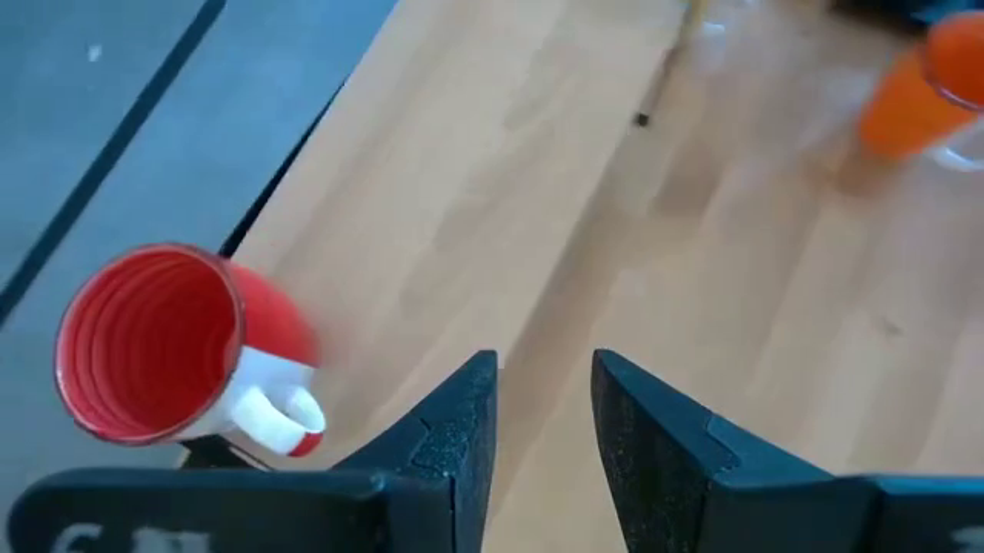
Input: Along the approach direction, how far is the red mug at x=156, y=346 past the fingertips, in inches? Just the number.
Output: 5.1
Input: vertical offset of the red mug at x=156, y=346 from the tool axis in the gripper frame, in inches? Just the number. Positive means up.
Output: -2.5
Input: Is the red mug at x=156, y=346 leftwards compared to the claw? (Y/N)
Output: Y
